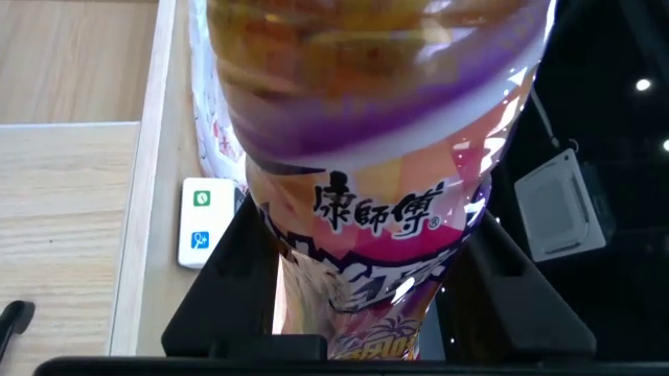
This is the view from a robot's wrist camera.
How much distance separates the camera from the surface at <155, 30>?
~384 millimeters

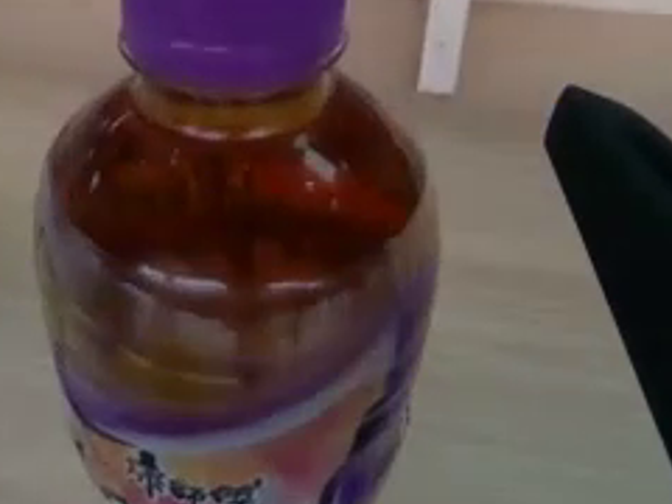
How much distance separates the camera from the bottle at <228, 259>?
~115 millimeters

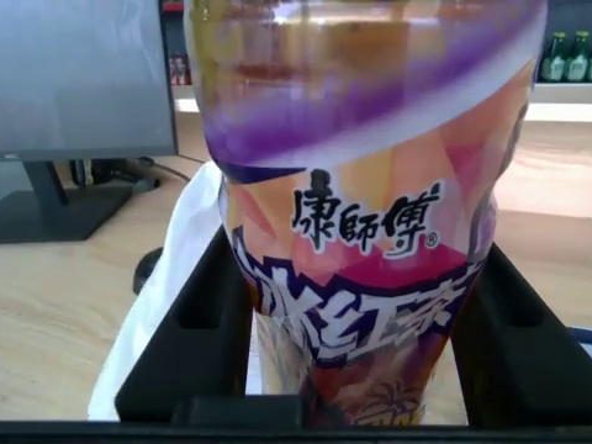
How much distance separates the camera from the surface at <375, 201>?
~67 millimeters

